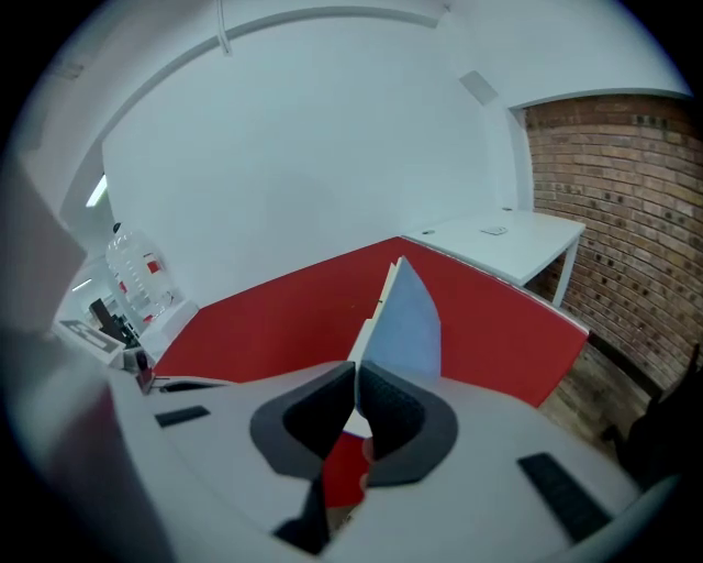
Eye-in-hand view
Is it the surface at [325, 284] or the surface at [276, 241] that's farther from the camera?

The surface at [276, 241]

Is it the surface at [263, 296] or the surface at [218, 334] that's farther from the camera?

The surface at [263, 296]

How far into the scene is the surface at [323, 143], counting from the camera?

About 594 millimetres

camera to the surface at [278, 166] distance pls

About 594 millimetres

Need depth of the surface at [336, 132] from the camera.

About 584 millimetres

